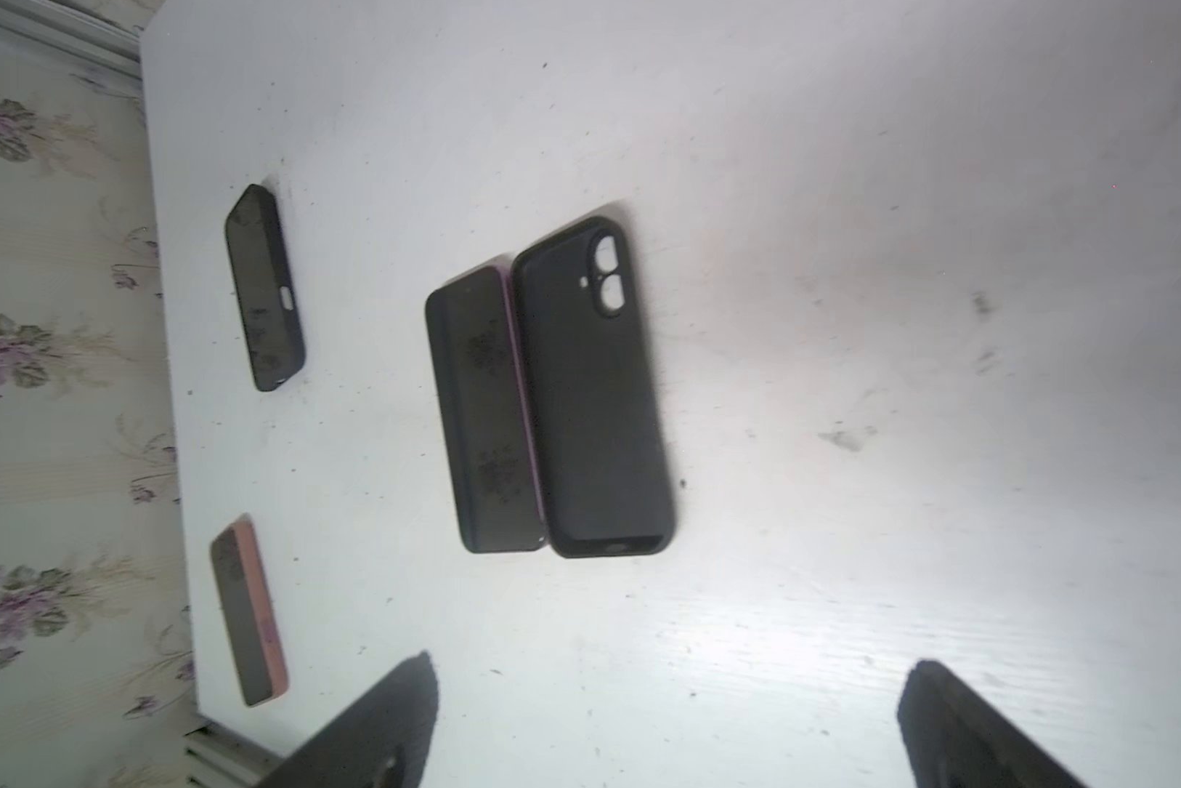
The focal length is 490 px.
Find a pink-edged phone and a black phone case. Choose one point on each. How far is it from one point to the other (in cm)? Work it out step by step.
Pink-edged phone: at (245, 601), depth ≈ 43.6 cm
Black phone case: at (599, 450), depth ≈ 24.0 cm
Gap across the image ≈ 37.2 cm
Depth gap = 43.6 - 24.0 = 19.6 cm
Total distance = √(gap across the image² + depth gap²) = √(37.2² + 19.6²) = 42.0 cm
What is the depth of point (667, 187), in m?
0.22
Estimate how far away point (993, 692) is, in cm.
16.7
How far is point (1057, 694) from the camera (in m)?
0.16
